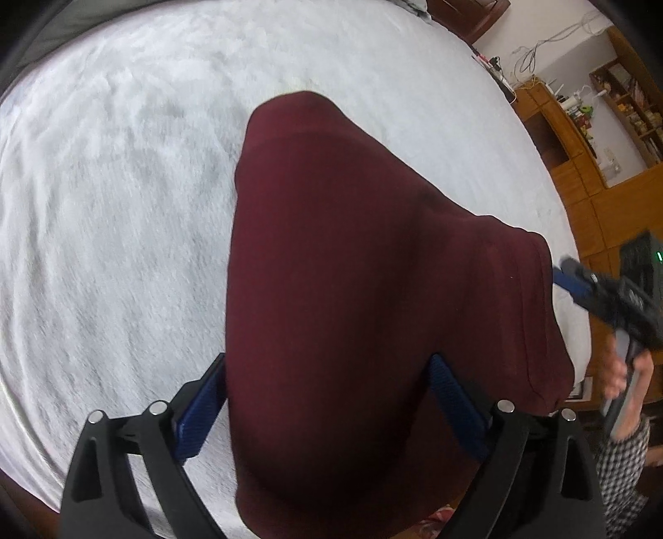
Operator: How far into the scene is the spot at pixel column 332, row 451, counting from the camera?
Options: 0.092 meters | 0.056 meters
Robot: 0.092 meters
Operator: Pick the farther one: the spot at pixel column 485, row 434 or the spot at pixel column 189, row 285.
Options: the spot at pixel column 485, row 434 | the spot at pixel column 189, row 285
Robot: the spot at pixel column 189, row 285
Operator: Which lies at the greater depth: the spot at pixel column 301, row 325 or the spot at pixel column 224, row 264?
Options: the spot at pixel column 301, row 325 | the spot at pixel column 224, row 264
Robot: the spot at pixel column 224, row 264
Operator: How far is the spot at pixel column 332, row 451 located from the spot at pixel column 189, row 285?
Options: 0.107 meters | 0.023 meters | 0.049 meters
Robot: 0.107 meters
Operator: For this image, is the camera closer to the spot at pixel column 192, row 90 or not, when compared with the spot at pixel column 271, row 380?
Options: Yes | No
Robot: No
